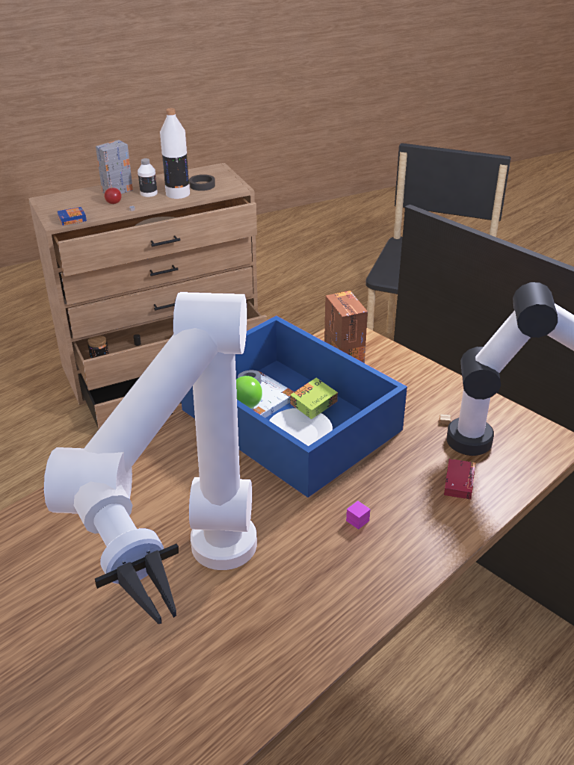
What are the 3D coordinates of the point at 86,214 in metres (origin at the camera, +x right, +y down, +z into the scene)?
(-0.706, -0.590, 2.962)

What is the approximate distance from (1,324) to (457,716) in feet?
8.510

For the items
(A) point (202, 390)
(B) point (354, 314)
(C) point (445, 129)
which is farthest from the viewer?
(C) point (445, 129)

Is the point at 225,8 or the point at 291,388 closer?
the point at 291,388

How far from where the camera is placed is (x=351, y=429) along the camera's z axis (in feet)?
5.561

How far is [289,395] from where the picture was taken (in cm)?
192.5

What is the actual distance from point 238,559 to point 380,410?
0.443 meters

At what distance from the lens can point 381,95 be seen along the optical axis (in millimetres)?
4613

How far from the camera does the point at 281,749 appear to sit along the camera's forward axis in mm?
2154

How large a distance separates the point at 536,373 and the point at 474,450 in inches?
19.05

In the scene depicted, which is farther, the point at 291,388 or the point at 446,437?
the point at 291,388

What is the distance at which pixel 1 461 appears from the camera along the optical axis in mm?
3045

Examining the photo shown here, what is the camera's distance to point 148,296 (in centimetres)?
316.1

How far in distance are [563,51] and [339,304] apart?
3818 mm

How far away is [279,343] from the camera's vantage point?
202.8cm

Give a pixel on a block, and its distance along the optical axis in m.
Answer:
(358, 515), 1.604 m

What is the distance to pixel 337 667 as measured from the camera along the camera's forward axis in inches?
54.04

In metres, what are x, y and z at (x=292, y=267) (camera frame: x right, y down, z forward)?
(0.028, -0.576, 4.198)
